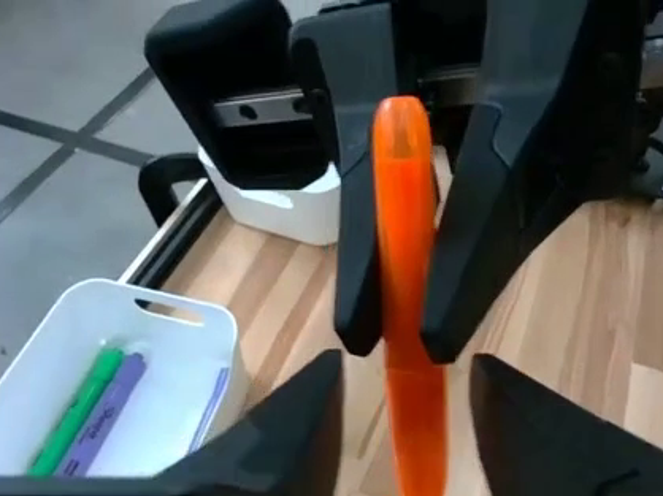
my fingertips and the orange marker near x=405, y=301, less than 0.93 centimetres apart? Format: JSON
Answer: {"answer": false}
